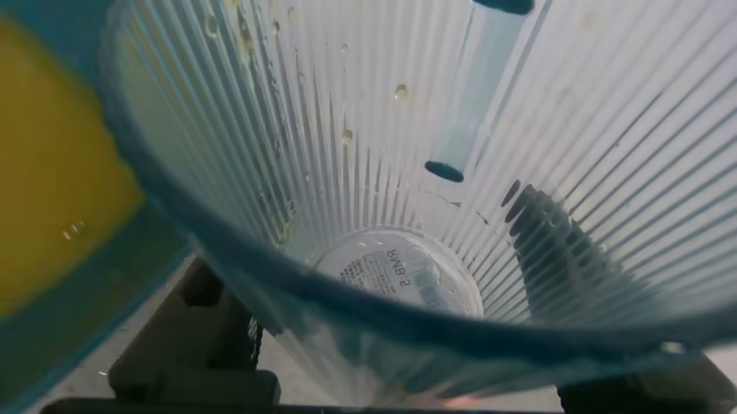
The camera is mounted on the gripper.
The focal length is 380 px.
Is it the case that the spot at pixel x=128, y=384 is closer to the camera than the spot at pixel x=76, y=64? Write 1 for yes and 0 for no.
1
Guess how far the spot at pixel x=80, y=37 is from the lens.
around 20.1 centimetres
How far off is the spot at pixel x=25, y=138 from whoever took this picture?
around 18.9 centimetres
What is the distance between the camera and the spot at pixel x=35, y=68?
around 19.9 centimetres
